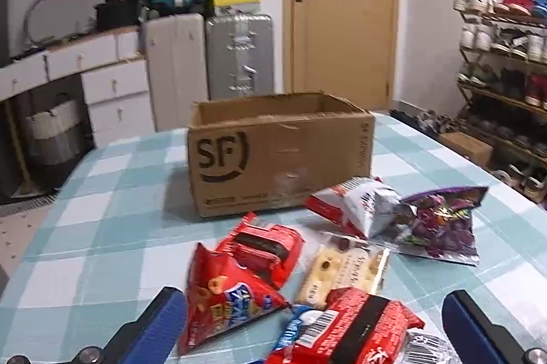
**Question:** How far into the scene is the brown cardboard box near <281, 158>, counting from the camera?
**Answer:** 14.3in

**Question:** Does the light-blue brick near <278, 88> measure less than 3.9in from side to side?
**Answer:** light-blue brick not found

